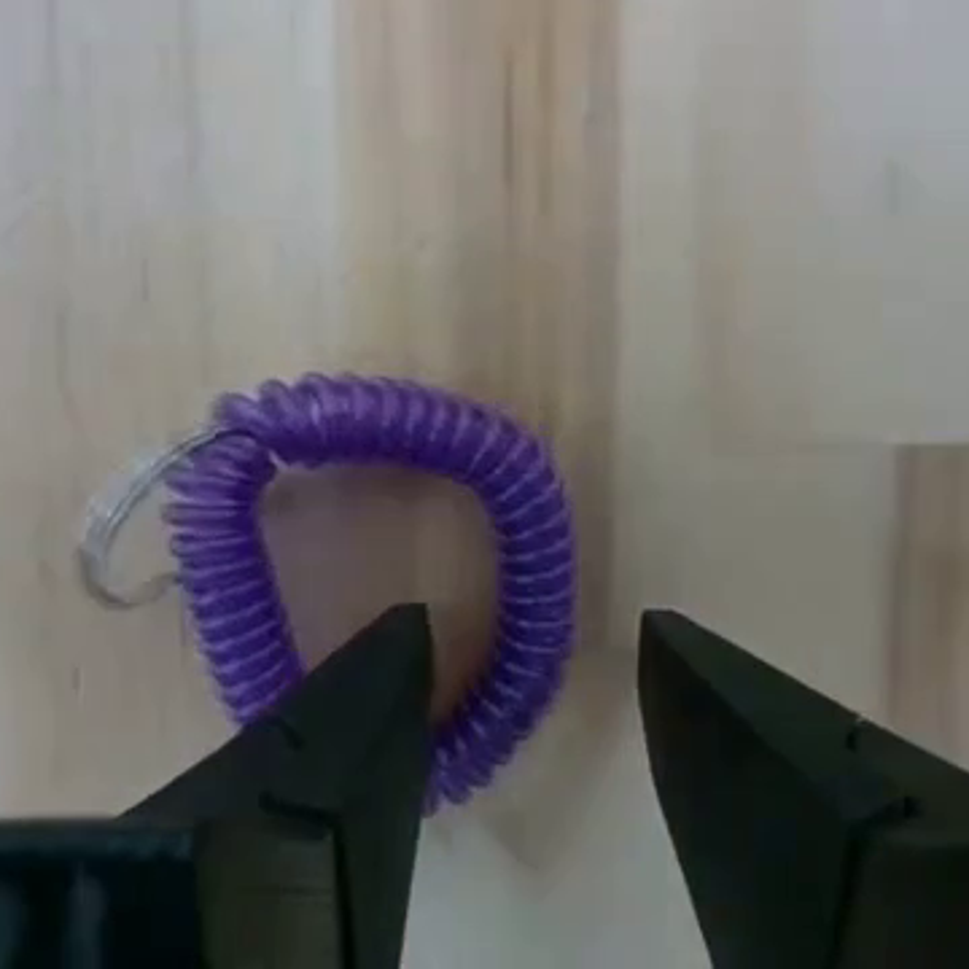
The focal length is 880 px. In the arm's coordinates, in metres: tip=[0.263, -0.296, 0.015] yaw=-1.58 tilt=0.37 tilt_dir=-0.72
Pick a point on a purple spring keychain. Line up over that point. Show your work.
Purple spring keychain: pixel (518, 550)
Going straight down, the gripper lands at: (540, 644)
Gap right in the image: about -0.005 m
Gap up in the image: about 0.014 m
Image right, in the arm's axes = (cos(yaw), sin(yaw)) = (cos(-1.58), sin(-1.58)) = (-0.009, -1.000)
Image up, in the arm's axes = (-sin(yaw), cos(yaw)) = (1.000, -0.009)
Move = gap right * image right + gap up * image up = -0.005 * (-0.009, -1.000) + 0.014 * (1.000, -0.009) = (0.014, 0.005) m
Goal = tip + move = (0.263, -0.296) + (0.014, 0.005) = (0.277, -0.291) m
Distance to move = sqrt(0.014^2 + 0.005^2) = 0.015 m
Already lined up (within 0.02 m)? 0.015 < 0.02, so yes
